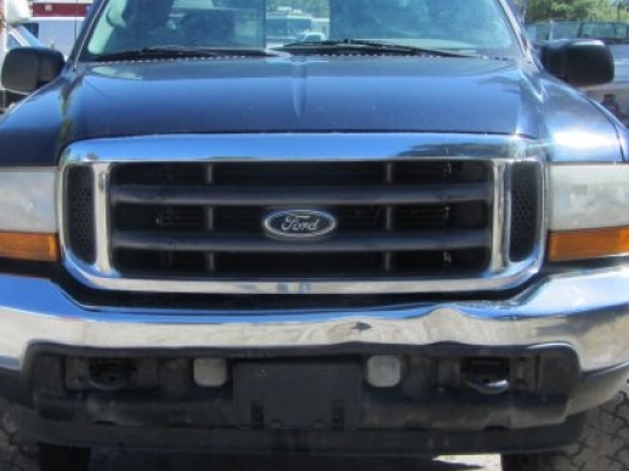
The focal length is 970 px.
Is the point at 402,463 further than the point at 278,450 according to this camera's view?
Yes

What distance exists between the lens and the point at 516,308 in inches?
96.3

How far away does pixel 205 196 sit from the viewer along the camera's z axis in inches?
97.7

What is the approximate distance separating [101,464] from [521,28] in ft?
7.51

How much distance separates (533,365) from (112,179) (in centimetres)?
118

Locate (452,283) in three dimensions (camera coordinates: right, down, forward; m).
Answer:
(0.35, 0.12, 2.52)

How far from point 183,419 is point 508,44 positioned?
6.16 feet

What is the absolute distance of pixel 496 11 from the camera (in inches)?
146

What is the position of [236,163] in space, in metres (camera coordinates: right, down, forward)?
(-0.20, -0.18, 2.47)

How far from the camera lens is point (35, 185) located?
2533 millimetres

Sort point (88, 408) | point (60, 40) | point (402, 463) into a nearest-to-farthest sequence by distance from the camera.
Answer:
point (88, 408) < point (402, 463) < point (60, 40)

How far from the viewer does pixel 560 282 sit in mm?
2528

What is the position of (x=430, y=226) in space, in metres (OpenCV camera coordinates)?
(0.30, -0.02, 2.56)

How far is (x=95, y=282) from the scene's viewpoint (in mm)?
2490

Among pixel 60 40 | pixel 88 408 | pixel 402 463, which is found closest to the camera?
pixel 88 408

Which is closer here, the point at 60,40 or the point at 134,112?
the point at 134,112

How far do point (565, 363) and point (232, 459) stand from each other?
165 cm

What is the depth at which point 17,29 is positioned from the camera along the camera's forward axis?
820 inches

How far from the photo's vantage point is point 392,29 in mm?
3565

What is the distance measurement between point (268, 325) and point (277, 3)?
1.65 m

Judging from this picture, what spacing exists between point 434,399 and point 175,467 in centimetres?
150

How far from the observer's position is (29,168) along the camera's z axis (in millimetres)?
2540
